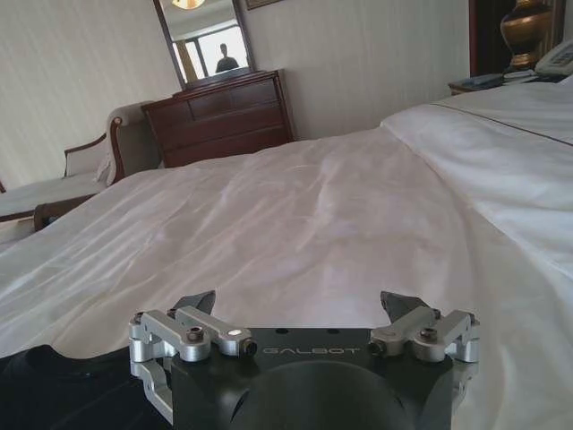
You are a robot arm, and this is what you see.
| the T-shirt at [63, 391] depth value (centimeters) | 40.8 |
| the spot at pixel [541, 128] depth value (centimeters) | 65.1 |
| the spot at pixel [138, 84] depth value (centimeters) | 323.1 |
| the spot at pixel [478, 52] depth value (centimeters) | 277.4 |
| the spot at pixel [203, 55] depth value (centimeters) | 305.8 |
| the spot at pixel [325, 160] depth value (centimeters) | 104.4 |
